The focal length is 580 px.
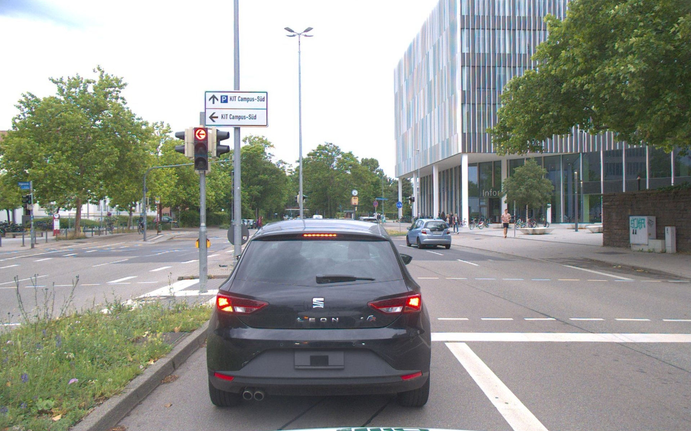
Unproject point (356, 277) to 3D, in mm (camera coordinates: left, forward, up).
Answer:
(-78, 4081, -417)

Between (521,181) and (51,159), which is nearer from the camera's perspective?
(51,159)

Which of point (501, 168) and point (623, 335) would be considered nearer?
point (623, 335)

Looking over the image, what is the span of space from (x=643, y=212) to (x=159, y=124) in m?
61.8

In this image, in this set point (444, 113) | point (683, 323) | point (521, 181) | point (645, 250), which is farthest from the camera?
point (444, 113)

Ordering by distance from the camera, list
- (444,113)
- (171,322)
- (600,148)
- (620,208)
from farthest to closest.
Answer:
(444,113), (600,148), (620,208), (171,322)

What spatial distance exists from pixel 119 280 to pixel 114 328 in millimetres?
9396

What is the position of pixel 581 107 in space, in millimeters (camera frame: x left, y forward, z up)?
(-10457, 25712, 4579)

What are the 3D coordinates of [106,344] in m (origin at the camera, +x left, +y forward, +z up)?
(2.33, 5.72, -1.20)

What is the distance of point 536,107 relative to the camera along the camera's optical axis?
20.9m

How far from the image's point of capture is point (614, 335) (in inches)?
291

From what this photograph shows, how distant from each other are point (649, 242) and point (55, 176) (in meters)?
36.2

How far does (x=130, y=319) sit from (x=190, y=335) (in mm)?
825

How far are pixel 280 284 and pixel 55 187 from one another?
4190cm

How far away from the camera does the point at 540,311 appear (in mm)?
9398

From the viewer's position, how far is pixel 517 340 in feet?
23.4

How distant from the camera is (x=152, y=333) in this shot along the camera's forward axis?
701 centimetres

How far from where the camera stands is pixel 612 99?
2020 centimetres

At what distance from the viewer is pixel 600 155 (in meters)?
65.3

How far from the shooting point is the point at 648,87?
57.8 ft

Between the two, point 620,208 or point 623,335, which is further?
point 620,208

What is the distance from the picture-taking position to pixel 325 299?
13.3ft

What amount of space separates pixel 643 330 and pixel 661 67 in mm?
10897
